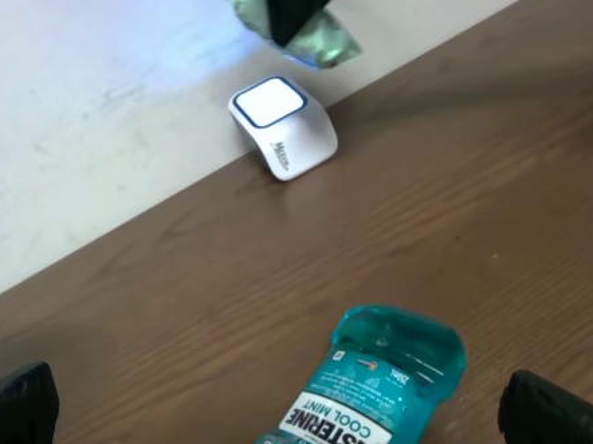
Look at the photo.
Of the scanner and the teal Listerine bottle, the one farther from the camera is the scanner.
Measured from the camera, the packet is 35 centimetres away.
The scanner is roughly 9 centimetres across.
